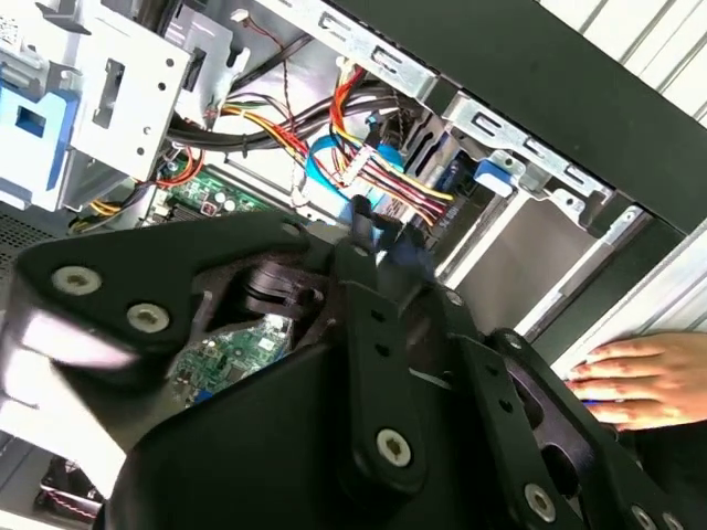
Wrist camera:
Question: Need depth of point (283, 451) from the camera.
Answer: 0.064 m.

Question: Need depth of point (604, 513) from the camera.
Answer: 0.079 m.

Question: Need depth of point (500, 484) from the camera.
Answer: 0.068 m.

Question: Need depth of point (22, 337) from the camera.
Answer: 0.066 m.

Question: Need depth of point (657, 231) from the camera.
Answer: 0.191 m.

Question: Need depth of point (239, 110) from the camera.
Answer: 0.283 m.

